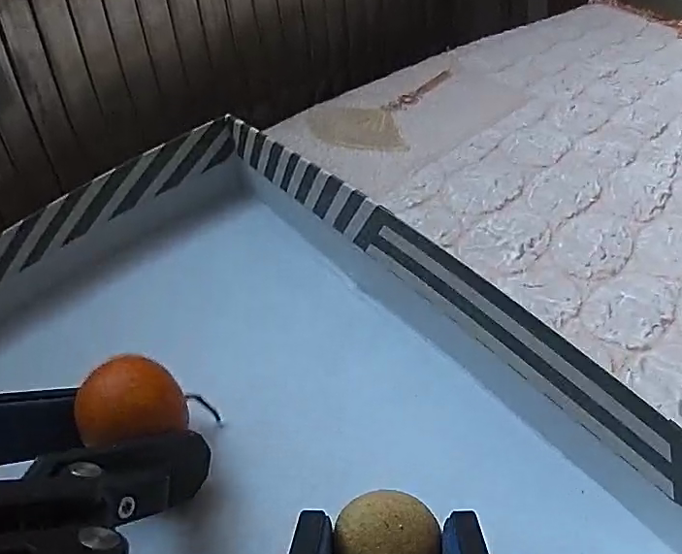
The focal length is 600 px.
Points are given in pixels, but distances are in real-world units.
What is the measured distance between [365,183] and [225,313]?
92 mm

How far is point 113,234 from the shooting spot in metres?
0.232

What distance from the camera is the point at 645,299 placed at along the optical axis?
191 millimetres

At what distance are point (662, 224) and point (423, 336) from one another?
121 millimetres

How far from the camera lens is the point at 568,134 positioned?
0.282 m

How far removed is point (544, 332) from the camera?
0.137 meters

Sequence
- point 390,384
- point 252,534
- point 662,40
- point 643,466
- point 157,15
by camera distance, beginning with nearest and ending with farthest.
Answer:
point 643,466, point 252,534, point 390,384, point 157,15, point 662,40

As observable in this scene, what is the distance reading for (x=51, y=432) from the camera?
0.148 meters

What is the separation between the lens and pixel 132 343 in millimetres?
199

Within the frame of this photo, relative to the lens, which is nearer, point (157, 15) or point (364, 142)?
point (364, 142)

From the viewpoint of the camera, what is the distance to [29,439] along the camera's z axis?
0.465 ft

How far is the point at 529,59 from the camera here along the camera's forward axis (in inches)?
14.20

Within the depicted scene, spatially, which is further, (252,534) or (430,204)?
(430,204)

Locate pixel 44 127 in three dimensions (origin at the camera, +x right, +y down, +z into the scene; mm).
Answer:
(-184, -100, 335)

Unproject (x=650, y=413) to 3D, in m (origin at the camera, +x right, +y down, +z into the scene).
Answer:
(0.067, 0.028, 0.115)

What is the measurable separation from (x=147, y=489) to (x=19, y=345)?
0.122 meters

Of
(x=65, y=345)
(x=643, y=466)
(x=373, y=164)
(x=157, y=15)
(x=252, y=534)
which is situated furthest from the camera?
(x=157, y=15)

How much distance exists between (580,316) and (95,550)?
164mm

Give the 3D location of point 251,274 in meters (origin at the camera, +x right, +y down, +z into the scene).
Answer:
(-0.033, -0.001, 0.218)

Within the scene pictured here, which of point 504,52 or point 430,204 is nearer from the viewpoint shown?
point 430,204

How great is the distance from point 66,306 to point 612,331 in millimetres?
201

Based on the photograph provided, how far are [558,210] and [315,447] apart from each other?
0.468 ft

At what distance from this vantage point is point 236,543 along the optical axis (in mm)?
140
